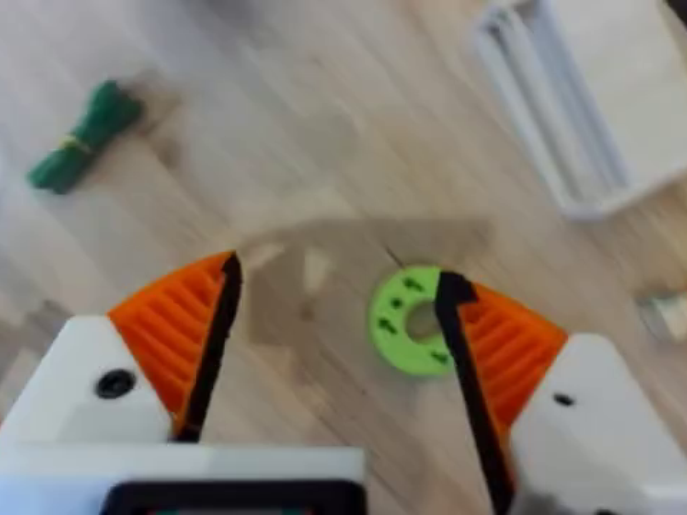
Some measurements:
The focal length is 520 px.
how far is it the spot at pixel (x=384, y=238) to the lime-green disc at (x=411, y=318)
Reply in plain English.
Straight-line distance, the spot at pixel (x=384, y=238) to the lime-green disc at (x=411, y=318): 7.0 cm.
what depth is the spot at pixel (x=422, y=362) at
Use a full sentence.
From the viewpoint of this photo, the spot at pixel (x=422, y=362) is 41.8 cm away.
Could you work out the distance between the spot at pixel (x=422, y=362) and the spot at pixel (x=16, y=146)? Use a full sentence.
The distance of the spot at pixel (x=422, y=362) from the spot at pixel (x=16, y=146) is about 36.2 cm.
